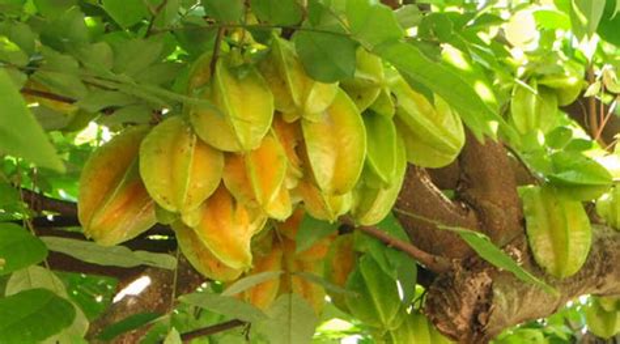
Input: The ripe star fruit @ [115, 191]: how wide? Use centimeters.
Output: Roughly 5.6 cm.
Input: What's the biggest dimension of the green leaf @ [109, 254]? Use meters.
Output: I make the green leaf @ [109, 254] about 0.119 m.
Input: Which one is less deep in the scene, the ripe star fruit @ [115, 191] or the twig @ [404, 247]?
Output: the ripe star fruit
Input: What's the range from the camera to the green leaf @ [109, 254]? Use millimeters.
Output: Estimated at 1302 mm.
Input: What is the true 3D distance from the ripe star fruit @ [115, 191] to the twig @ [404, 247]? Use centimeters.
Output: Roughly 38.7 cm.
